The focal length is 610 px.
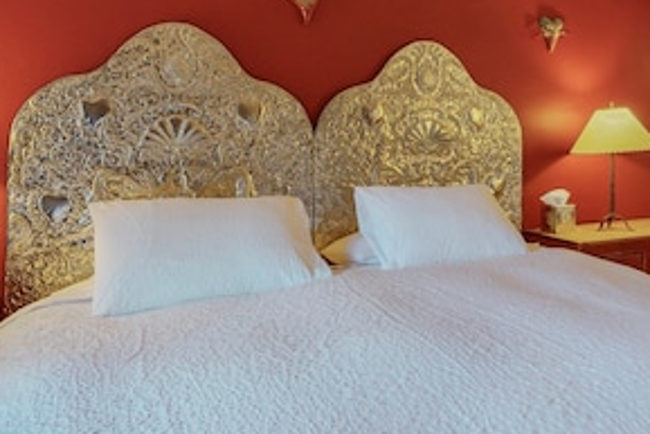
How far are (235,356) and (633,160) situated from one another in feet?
9.56

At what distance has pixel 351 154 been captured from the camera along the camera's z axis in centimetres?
278

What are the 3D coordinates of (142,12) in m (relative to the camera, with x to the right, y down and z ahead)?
(-0.72, -0.84, 2.51)

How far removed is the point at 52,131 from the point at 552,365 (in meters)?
1.95

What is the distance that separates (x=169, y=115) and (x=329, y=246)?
850mm

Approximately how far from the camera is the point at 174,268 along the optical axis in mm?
2004

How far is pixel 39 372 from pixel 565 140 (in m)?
2.78

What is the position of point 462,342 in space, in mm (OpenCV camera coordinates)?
(339, 297, 1488)

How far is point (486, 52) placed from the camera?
3.07 m

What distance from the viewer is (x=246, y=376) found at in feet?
4.48

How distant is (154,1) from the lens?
2.52m

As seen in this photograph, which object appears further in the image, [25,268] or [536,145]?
[536,145]

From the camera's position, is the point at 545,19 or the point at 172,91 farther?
the point at 545,19

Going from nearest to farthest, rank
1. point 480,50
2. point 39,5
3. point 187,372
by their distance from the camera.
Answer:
point 187,372 < point 39,5 < point 480,50

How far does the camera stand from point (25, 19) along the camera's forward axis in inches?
93.8

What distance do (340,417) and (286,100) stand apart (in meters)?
1.76

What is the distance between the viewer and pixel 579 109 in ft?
10.8

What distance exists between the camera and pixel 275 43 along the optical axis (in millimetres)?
2697

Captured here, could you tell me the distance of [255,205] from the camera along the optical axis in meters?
2.28

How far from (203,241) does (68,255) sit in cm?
65

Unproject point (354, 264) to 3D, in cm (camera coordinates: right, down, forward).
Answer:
(13, 18, 249)

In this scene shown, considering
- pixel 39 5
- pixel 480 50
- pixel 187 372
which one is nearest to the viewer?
pixel 187 372

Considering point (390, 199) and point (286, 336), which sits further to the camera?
point (390, 199)
